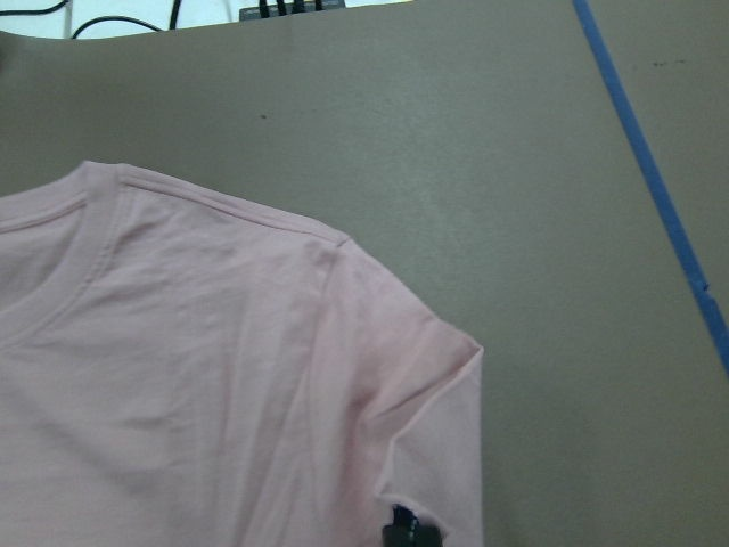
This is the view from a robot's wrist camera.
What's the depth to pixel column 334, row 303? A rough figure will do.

Pixel column 334, row 303 sits about 27 cm away.

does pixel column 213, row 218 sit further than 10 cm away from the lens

yes

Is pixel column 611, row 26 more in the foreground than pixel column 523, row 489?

no

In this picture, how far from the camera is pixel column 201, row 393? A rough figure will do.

Approximately 25 cm.

